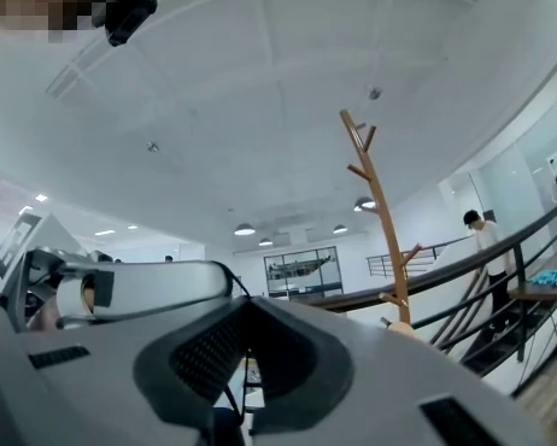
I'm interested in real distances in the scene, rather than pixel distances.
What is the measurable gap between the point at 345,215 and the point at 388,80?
207.36 inches

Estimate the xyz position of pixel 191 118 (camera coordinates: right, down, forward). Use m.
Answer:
(-1.363, -1.656, 2.386)

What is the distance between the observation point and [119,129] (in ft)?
6.686

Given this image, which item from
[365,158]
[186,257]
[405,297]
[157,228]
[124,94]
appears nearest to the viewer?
[405,297]

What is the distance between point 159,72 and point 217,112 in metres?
1.042

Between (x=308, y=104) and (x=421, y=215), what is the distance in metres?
4.084

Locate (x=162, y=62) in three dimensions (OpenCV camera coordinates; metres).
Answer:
(-1.363, -1.952, 1.421)

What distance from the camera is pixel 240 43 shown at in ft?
4.968

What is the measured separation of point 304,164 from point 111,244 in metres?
8.264

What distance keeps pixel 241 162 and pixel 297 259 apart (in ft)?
17.376

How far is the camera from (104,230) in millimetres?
4915

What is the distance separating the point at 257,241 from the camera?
7.623m

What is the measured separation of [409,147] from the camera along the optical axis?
3453 millimetres

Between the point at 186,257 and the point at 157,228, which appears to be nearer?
the point at 157,228

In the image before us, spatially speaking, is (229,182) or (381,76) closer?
(381,76)

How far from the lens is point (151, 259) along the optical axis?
5896 millimetres

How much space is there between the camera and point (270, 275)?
7664mm

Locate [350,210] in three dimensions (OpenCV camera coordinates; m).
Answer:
(2.830, -0.463, 7.048)

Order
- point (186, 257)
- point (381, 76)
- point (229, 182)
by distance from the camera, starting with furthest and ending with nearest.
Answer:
point (186, 257) → point (229, 182) → point (381, 76)

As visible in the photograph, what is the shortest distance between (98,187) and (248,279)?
6.554 meters

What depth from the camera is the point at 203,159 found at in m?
3.346

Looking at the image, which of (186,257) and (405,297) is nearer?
(405,297)

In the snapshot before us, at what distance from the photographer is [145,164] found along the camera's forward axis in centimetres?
272.6
